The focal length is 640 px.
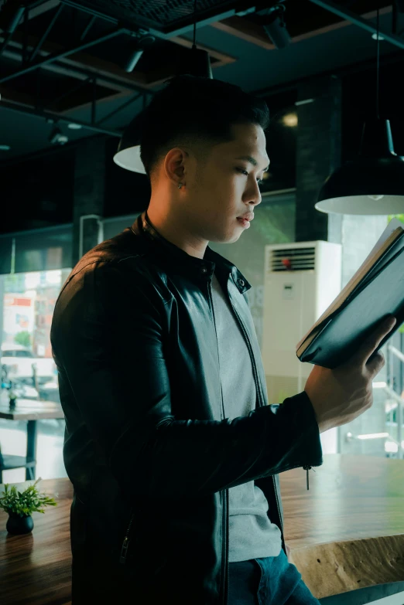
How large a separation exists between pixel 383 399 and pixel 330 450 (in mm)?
758

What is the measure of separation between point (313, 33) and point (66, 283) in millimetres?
4767

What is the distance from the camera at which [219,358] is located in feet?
3.93

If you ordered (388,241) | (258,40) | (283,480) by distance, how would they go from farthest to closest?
(258,40), (283,480), (388,241)

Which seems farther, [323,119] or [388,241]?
[323,119]

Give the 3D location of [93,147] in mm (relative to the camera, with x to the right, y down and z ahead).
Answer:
(-1419, -2029, 8414)

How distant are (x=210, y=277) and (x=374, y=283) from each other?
334mm

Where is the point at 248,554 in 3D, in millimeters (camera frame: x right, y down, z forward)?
(83, 449, 1148)

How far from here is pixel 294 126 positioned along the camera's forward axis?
6316mm

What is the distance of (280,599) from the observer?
1219 millimetres

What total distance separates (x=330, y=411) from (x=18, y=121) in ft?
24.6

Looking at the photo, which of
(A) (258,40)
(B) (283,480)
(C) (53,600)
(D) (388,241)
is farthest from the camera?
(A) (258,40)

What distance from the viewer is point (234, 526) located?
115cm

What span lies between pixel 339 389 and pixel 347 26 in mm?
4786

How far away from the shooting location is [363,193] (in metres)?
2.83

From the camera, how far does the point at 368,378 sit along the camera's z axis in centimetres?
106

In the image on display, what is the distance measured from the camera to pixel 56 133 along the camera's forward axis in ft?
22.7

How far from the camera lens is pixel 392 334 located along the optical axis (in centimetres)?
114

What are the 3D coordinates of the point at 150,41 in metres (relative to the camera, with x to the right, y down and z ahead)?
(-0.32, -1.62, 4.00)

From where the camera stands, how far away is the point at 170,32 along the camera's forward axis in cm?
359

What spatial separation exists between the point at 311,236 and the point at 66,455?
5106mm

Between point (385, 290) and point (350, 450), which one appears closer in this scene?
point (385, 290)

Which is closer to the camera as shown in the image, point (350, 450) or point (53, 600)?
point (53, 600)
